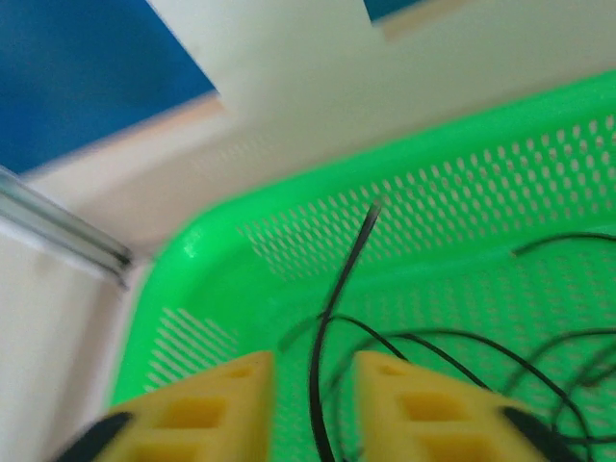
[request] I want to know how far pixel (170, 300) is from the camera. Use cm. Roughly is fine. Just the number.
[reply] 26
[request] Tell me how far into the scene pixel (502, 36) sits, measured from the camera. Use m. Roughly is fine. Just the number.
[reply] 0.25
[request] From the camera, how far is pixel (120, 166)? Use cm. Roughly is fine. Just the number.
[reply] 36
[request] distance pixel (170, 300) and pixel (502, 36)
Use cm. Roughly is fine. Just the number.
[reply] 28
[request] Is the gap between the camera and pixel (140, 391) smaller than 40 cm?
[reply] Yes
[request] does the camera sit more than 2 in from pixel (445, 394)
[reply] Yes
